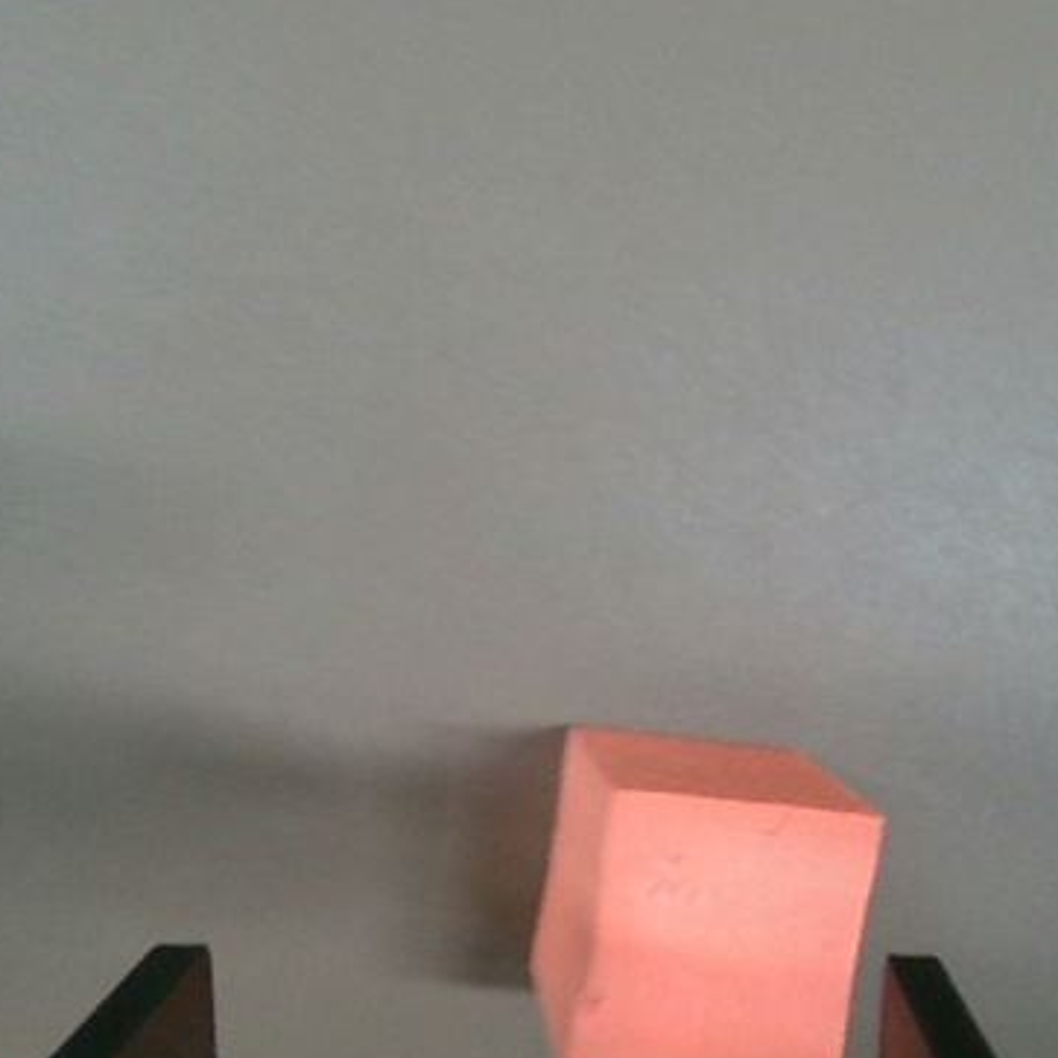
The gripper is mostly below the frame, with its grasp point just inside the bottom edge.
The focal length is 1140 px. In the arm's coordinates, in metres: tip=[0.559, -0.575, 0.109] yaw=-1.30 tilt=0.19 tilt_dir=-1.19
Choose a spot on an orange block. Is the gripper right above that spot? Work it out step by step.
Orange block: pixel (705, 907)
Where the gripper would land: (489, 818)
Error right in the picture ≈ 0.038 m
Error up in the picture ≈ -0.005 m
Picture right, in the arm's axes = (cos(yaw), sin(yaw)) = (cos(-1.30), sin(-1.30)) = (0.267, -0.964)
Picture up, in the arm's axes = (-sin(yaw), cos(yaw)) = (0.964, 0.267)
Move = error right · picture right + error up · picture up = 0.038 · (0.267, -0.964) + (-0.005) · (0.964, 0.267) = (0.005, -0.038) m
Goal = tip + move = (0.559, -0.575) + (0.005, -0.038) = (0.564, -0.613) m
Length of the move = √(0.005² + (-0.038)²) = 0.038 m
Lined up (within 0.02 m)? 0.038 ≥ 0.02, so no
